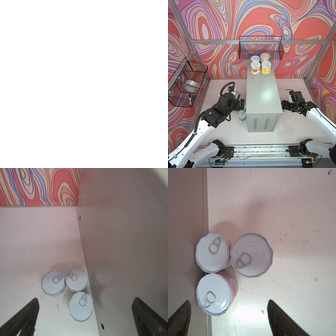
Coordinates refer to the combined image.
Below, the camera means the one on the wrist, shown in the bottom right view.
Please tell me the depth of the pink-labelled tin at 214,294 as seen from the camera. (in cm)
17.0cm, roughly.
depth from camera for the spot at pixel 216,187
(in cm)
It's 25.0cm away.
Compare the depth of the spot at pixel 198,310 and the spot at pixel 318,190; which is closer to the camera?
The spot at pixel 198,310, I think.
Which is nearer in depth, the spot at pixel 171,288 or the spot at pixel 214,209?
It looks like the spot at pixel 171,288 is nearer.
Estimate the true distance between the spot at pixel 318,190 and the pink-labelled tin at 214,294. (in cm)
The distance is about 29.4cm.
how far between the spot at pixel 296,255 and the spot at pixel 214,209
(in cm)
Around 22.7cm, point to point.
